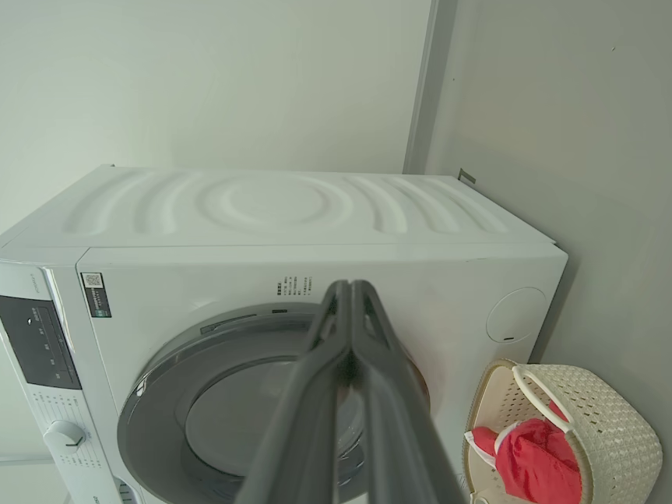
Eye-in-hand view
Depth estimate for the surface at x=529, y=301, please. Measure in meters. 0.452 meters.
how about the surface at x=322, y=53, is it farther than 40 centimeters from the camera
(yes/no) Yes.
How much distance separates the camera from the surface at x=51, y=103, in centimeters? 69.5 centimeters.
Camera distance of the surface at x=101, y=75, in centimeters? 68.9 centimeters.
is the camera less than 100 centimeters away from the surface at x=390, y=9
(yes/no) Yes.
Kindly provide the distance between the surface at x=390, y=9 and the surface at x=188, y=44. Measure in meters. 0.387 meters.
